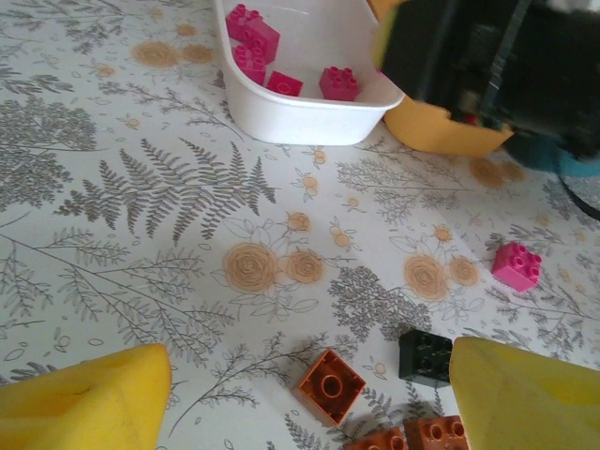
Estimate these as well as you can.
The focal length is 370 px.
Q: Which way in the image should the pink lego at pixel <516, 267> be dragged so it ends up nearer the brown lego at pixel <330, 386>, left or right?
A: left
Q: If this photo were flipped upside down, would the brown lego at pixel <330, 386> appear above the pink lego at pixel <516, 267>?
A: yes
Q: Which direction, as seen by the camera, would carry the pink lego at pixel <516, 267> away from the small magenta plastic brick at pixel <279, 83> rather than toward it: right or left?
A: right
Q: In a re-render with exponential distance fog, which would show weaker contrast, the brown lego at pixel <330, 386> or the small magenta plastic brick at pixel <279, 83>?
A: the small magenta plastic brick
